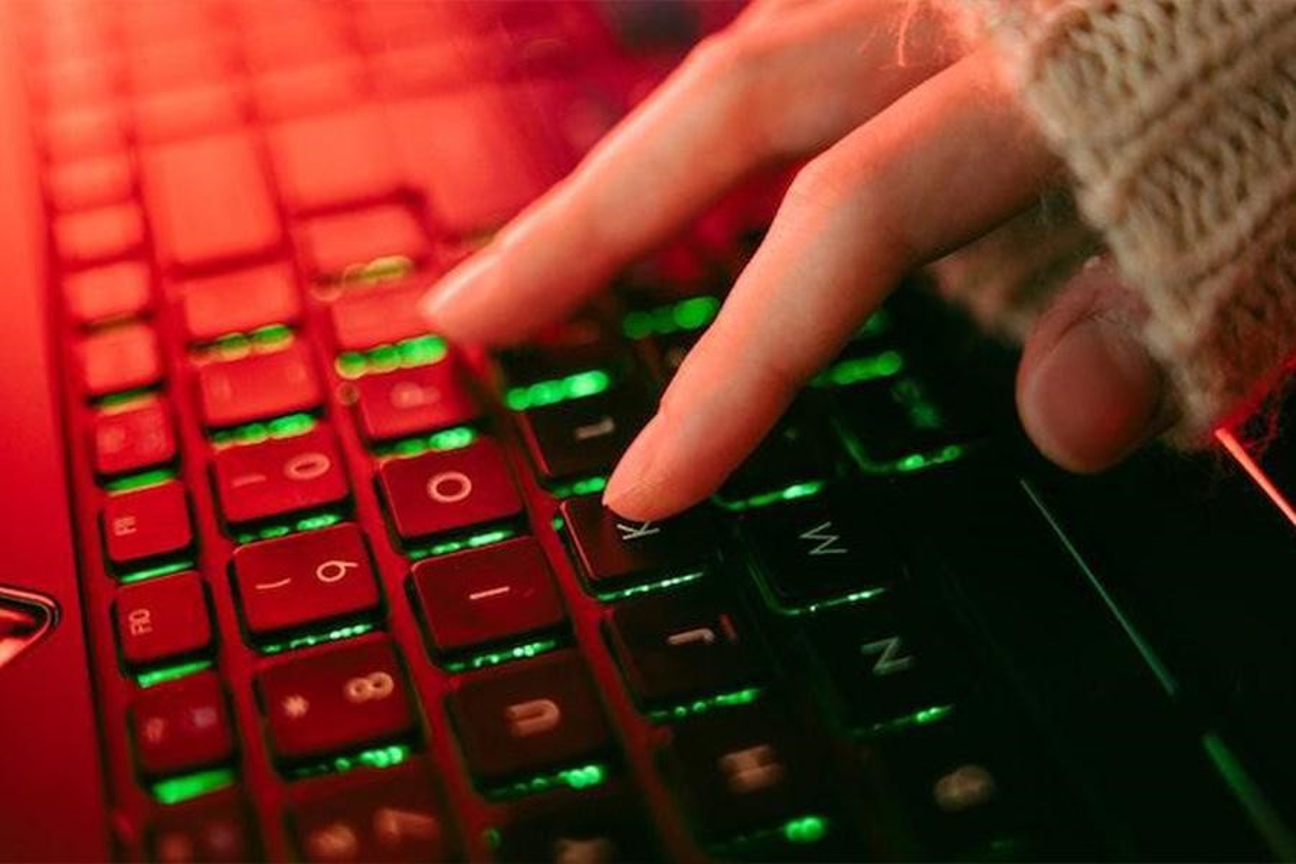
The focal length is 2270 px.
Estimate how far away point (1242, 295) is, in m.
0.240
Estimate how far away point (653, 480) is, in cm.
23.5
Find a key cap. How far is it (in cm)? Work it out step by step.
Position in the image: (529, 716)
Opposite edges: (457, 730), (599, 703)
Size in pixels = sqrt((599 - 457)^2 + (730 - 703)^2) = 145 px
Physical size ≈ 1.4 cm
Depth = focal length * physical size / size in pixels = 2270 * 1.4 / 145 = 21.9 cm
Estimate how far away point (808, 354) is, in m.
0.247
